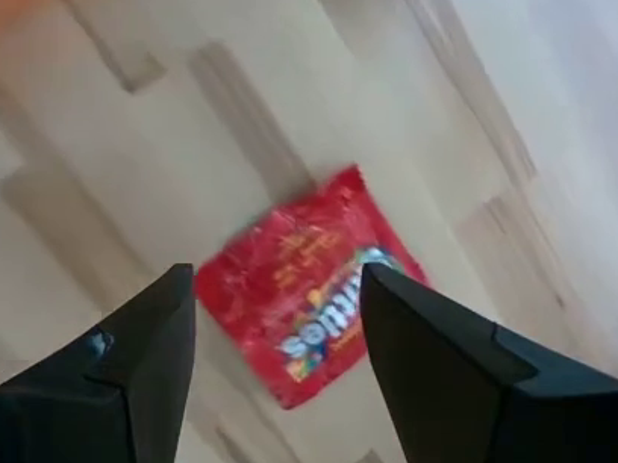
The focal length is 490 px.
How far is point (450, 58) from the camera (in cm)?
22.3
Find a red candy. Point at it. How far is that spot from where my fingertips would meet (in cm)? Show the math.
Where the fingertips would meet: pixel (293, 290), depth ≈ 10.9 cm
Red candy: pixel (279, 283), depth ≈ 19.6 cm
Forward = object depth − fingertip depth = 19.6 − 10.9 = 8.7 cm
Right of the fingertips ≈ 0.3 cm
Down from the fingertips ≈ 1.2 cm
Distance = √(forward² + right² + down²) = √(8.7² + 0.3² + 1.2²) = 8.8 cm
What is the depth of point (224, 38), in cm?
19.4
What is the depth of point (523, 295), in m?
0.24
